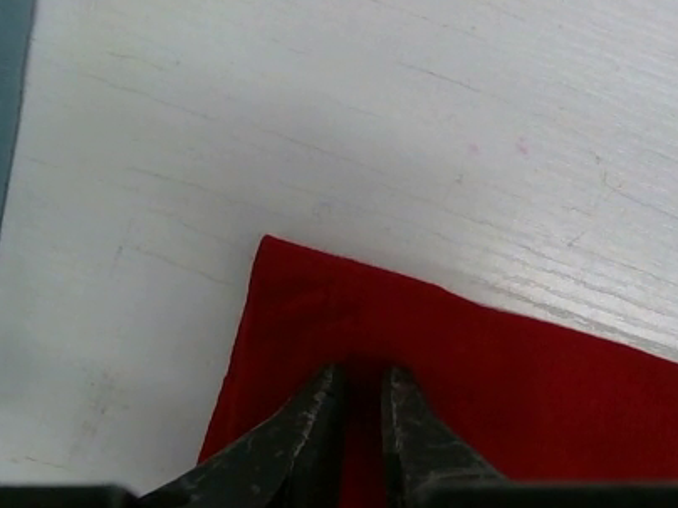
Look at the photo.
How far does the camera sit from the spot at pixel [187, 175] (cm)?

Somewhere near 16.0 cm.

Please tell me the depth of the spot at pixel [604, 52] as seen from the camera. Answer in cm.

Depth: 15.0 cm.

How far off is the spot at pixel [604, 52] from the spot at pixel [489, 207] (cm)?

The distance is about 4.4 cm.

ok so the spot at pixel [615, 507] and the spot at pixel [76, 423], which one is further away from the camera in this shot

The spot at pixel [76, 423] is deeper.

